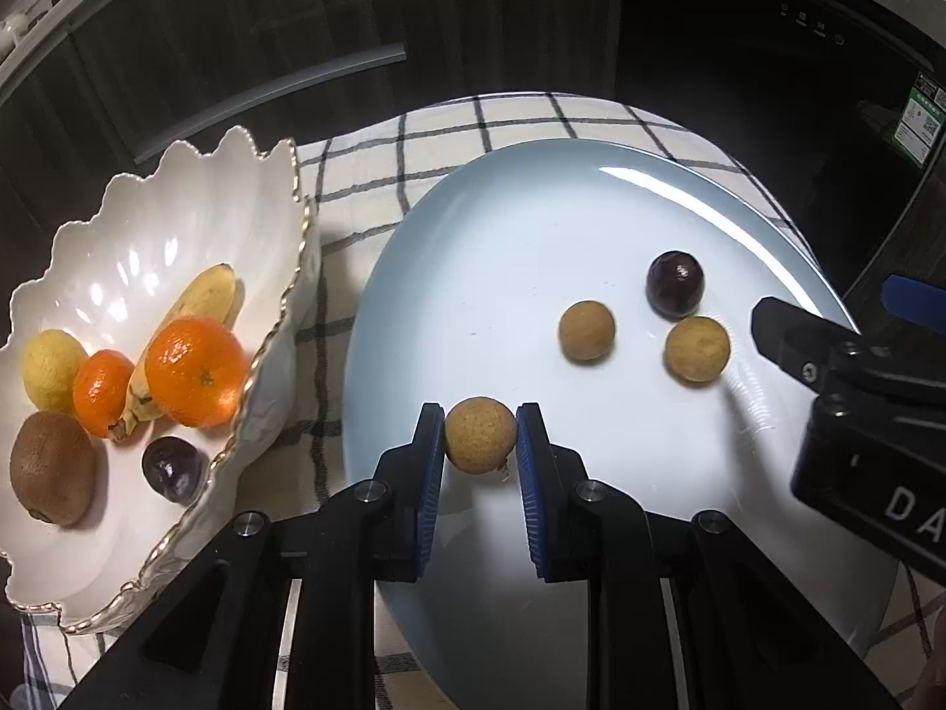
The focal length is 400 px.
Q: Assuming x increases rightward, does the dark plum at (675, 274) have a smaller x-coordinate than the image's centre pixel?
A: no
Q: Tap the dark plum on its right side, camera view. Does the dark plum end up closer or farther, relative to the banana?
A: closer
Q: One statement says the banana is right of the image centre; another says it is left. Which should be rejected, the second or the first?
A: the first
